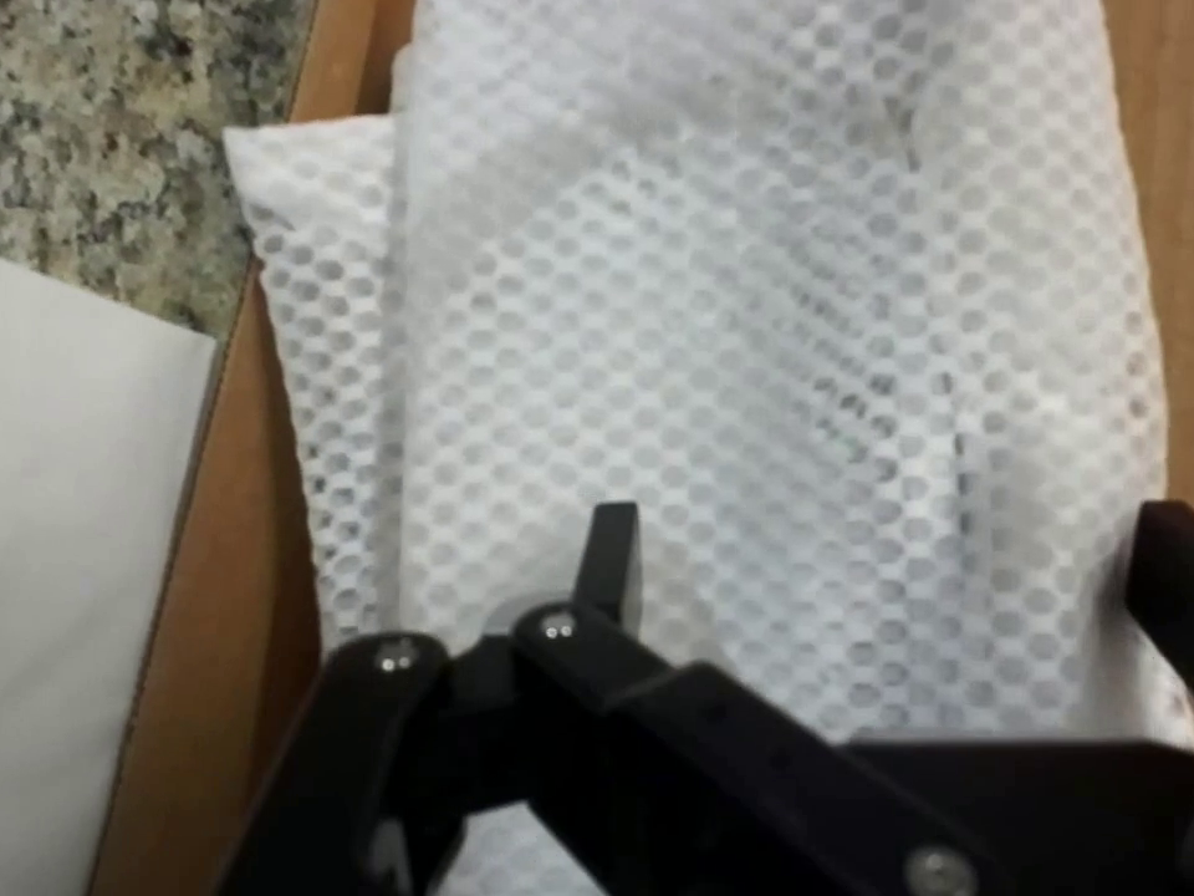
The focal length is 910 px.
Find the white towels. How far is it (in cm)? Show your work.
Location: (766, 312)
Endpoints: (285, 372), (1161, 372)
Size in the image = 1161 − 285 = 876 px
Actual size ≈ 15.9 cm
Distance from the camera = focal length × actual size / size in the image = 910 × 15.9 / 876 = 16.5 cm
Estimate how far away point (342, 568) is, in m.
0.168
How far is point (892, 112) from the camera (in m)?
0.159
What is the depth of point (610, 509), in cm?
15.1
